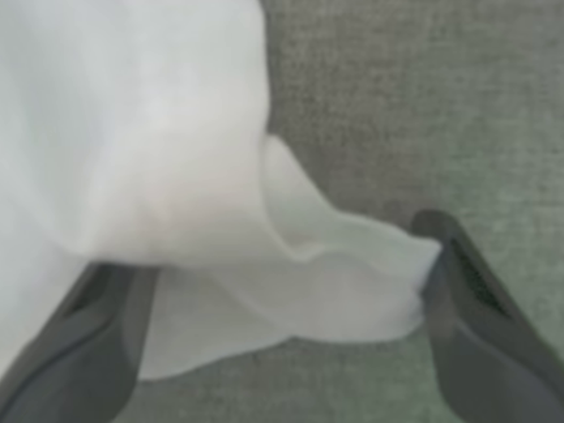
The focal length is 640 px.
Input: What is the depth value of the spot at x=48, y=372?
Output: Roughly 7.5 centimetres from the viewpoint.
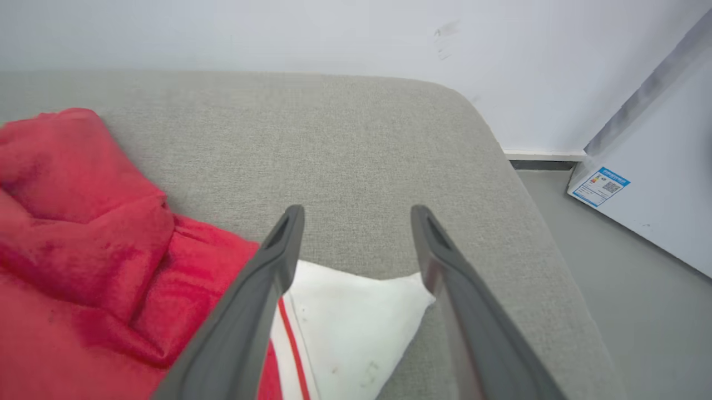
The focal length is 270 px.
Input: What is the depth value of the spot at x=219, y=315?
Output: Roughly 6.5 centimetres from the viewpoint.
